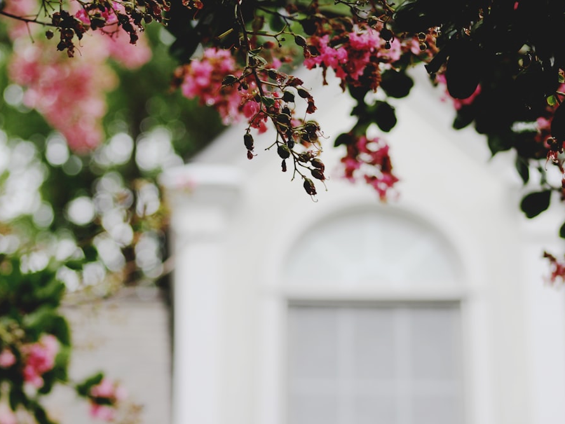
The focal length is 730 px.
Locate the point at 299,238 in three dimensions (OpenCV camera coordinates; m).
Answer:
(0.12, 0.18, 5.13)

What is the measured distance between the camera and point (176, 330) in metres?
5.05

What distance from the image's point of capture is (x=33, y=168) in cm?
1499

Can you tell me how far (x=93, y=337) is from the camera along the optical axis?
6.11 m

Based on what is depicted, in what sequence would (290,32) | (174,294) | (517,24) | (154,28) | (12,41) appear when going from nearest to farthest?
(517,24) → (290,32) → (174,294) → (12,41) → (154,28)

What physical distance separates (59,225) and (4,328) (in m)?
12.4

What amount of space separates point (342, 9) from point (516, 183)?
2.80 meters

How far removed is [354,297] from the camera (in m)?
5.01

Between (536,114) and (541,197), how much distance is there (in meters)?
0.64

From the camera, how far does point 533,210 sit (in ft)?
7.84

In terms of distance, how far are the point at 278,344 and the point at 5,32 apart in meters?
8.85

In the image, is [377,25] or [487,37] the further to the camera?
[377,25]

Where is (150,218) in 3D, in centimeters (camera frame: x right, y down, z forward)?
(-67, 3, 370)

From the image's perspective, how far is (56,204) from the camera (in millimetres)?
15374

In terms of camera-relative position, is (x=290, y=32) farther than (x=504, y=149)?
No

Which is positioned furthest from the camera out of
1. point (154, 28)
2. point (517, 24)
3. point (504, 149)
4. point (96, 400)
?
point (154, 28)

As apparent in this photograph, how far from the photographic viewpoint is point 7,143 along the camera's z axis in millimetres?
14269

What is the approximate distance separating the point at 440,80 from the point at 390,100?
6.57ft

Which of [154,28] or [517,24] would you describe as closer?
[517,24]

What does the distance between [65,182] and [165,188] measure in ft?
36.8

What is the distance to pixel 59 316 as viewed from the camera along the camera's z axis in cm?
317

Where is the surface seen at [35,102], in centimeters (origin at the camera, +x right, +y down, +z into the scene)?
(-220, -97, 645)

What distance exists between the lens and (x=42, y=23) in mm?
1807
